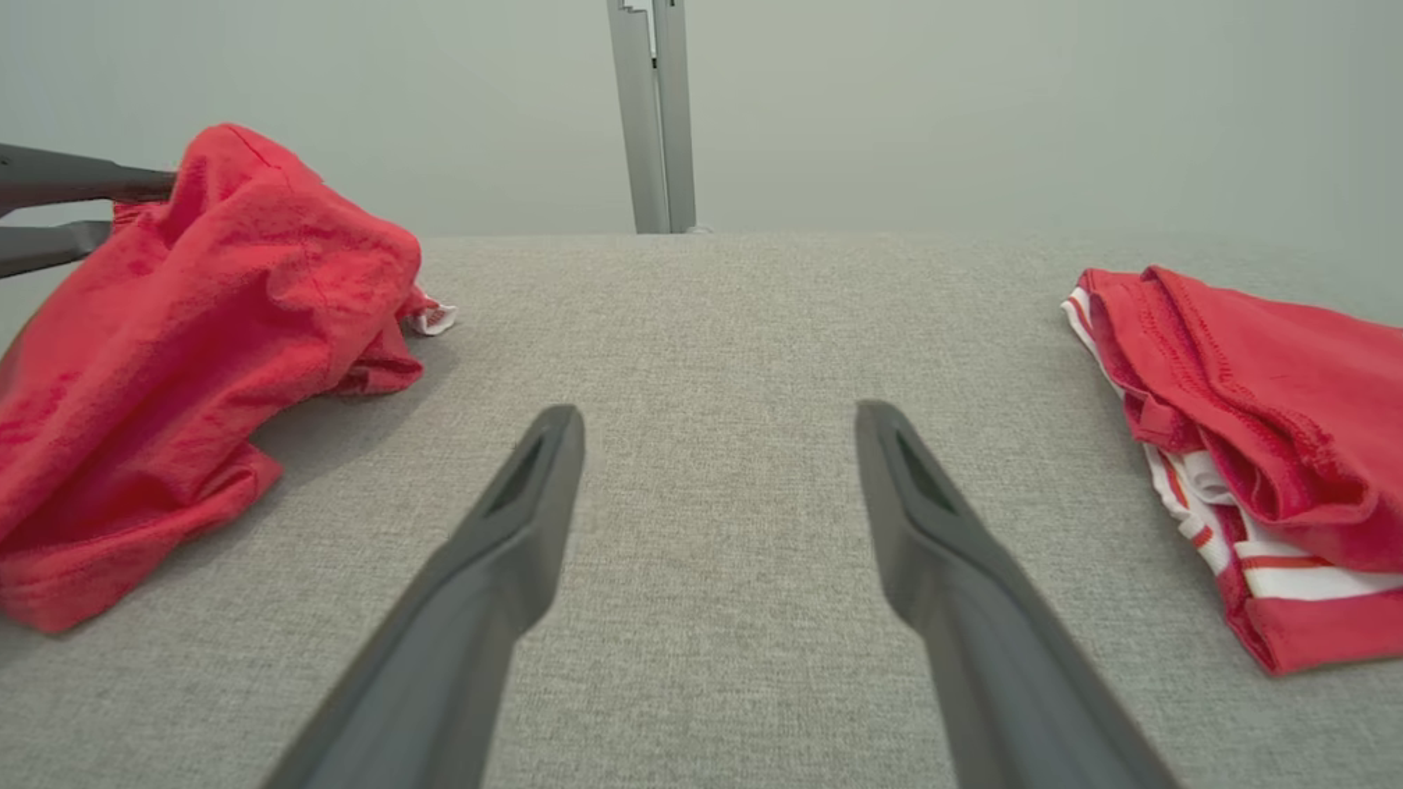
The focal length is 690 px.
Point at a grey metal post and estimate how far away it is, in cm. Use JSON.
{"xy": [646, 53], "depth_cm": 68.9}
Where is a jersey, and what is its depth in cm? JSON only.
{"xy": [1335, 455], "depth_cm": 18.9}
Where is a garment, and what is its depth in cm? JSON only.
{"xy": [153, 359], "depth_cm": 21.8}
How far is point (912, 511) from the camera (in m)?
0.09
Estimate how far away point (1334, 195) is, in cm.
67.4
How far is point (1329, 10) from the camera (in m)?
0.59
